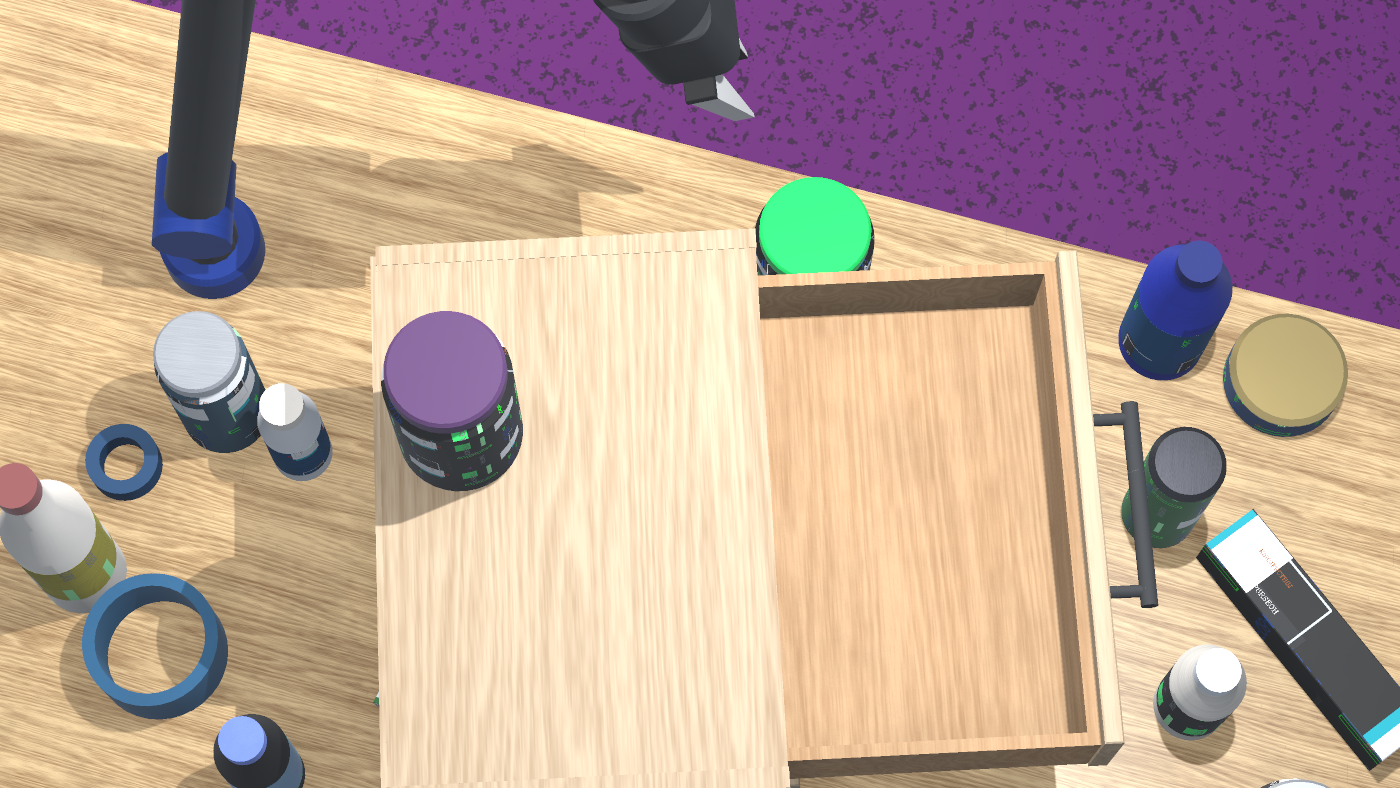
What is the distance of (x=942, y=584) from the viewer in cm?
185.9

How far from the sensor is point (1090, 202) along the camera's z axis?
301.3 cm

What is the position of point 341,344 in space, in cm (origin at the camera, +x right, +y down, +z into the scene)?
(-26.1, -3.6, 212.0)

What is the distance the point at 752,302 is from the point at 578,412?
0.426 ft

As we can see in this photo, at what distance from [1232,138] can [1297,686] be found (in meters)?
1.10

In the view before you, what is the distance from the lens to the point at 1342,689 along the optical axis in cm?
200.8

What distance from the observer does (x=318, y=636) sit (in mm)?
2055

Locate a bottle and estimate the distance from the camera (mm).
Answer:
(257, 754), 1891 mm

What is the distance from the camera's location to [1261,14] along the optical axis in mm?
3077

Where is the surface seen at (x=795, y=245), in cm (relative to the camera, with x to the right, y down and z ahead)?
(6.7, -10.4, 203.8)

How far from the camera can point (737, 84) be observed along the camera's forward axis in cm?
305.0

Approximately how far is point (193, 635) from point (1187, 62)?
4.684 feet

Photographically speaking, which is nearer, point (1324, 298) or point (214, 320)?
point (214, 320)

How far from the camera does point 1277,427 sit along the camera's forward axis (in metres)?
2.08

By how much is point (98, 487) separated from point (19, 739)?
0.607ft

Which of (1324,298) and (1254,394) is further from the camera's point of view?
(1324,298)

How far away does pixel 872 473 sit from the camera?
1.88 m

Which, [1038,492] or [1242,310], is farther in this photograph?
[1242,310]
